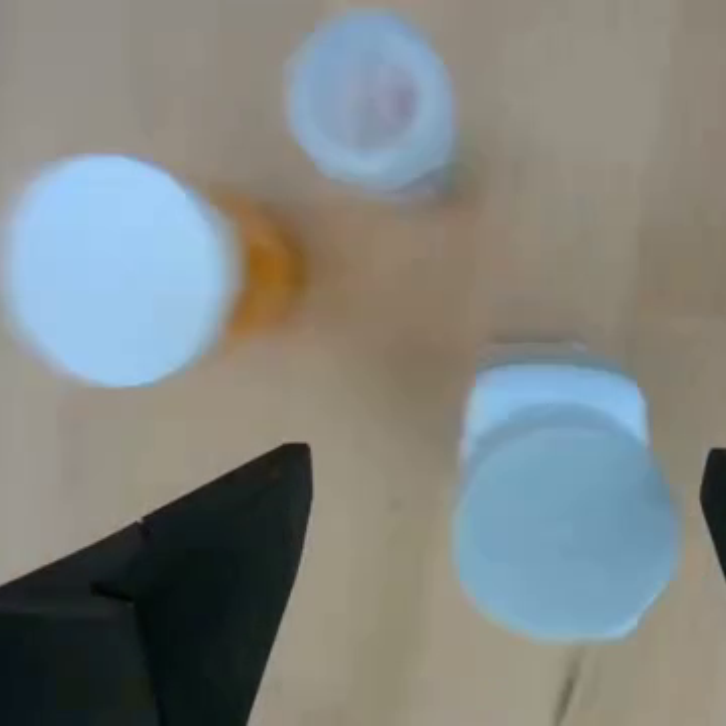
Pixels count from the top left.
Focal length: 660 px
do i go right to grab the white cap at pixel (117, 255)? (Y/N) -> N.
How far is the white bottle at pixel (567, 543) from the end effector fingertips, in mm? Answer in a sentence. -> The Euclidean distance from the gripper fingertips to the white bottle at pixel (567, 543) is 14 mm.
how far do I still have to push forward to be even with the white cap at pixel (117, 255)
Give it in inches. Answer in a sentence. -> Ignoring sideways offset, the white cap at pixel (117, 255) is ahead of the fingertips along the approach axis by 1.2 in.
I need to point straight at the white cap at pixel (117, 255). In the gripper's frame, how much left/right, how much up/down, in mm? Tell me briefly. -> Move the gripper 75 mm left and 33 mm up.
